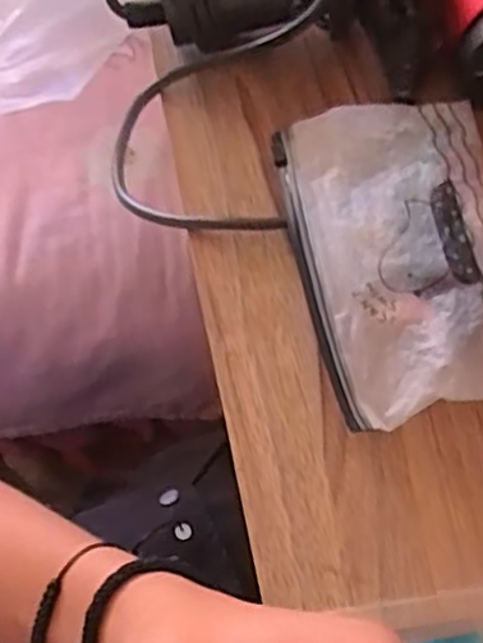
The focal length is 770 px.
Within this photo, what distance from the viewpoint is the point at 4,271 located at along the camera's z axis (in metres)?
0.64

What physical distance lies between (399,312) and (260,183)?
113 mm

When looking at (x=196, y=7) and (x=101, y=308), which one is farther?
(x=101, y=308)

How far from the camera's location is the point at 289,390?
0.36 metres

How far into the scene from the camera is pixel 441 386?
33.7 centimetres

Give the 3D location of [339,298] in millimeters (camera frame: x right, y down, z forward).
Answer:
(47, -9, 371)

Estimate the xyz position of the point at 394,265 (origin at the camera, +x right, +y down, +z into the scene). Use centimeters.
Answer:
(7.1, -2.5, 36.6)

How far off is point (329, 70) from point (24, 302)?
303 millimetres

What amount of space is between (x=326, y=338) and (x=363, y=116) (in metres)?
0.12

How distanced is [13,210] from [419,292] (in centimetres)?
39.0

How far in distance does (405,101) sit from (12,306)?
1.151 feet

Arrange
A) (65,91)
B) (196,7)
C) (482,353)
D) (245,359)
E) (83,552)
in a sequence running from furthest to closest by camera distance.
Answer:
1. (65,91)
2. (196,7)
3. (245,359)
4. (482,353)
5. (83,552)

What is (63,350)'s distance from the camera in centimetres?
64.9

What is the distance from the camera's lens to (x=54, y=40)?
2.005ft

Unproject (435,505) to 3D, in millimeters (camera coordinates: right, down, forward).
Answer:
(88, 82, 335)

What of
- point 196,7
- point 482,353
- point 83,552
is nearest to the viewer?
point 83,552

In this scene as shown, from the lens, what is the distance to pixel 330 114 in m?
0.42

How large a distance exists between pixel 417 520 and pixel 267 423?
0.08 m

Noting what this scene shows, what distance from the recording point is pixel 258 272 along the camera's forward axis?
39.7 centimetres

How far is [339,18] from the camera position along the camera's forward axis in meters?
0.45

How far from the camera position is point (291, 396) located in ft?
1.19

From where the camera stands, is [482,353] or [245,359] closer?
[482,353]

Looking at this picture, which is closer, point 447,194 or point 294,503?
point 294,503
